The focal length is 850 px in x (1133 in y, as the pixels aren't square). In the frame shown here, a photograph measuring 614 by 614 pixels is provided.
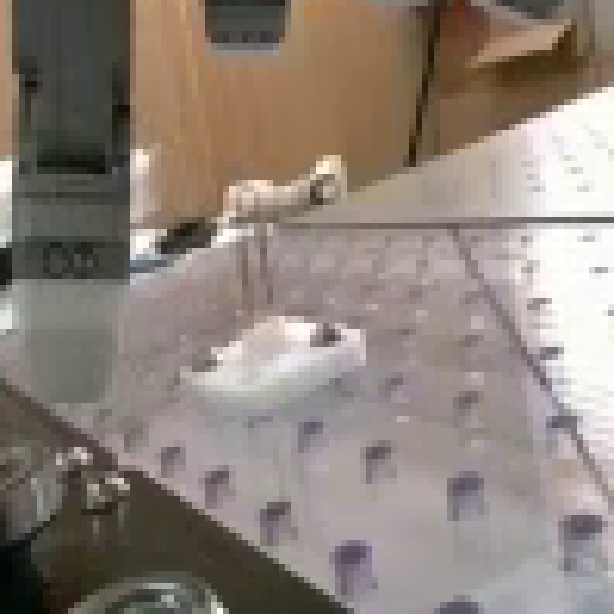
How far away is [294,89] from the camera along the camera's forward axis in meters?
3.09

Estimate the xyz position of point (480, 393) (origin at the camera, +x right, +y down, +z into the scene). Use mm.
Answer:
(37, 14, 192)

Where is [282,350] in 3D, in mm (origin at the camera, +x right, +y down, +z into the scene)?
(-7, 9, 229)

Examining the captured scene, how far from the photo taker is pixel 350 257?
35.3cm

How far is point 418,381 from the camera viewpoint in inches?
8.15

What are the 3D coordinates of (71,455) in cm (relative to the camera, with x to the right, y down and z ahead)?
(-5.4, 2.6, 18.9)

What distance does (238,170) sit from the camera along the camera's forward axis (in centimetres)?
296.2

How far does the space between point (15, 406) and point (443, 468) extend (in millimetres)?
143

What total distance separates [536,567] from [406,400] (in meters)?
0.07

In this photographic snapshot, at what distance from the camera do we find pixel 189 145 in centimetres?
284.6

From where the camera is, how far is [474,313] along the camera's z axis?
245 millimetres

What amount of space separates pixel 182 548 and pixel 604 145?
0.34 m

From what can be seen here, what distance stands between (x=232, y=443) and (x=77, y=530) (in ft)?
0.16

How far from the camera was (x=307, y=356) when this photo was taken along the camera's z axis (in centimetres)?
22.3

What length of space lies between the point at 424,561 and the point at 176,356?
0.531 feet

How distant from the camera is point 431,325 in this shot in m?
0.24

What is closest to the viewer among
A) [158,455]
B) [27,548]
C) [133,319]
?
[27,548]

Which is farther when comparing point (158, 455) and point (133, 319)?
point (133, 319)

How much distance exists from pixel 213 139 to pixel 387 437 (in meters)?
2.77

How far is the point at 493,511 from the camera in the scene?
146 mm

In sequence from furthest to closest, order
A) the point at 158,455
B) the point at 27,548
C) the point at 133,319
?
the point at 133,319 > the point at 158,455 > the point at 27,548
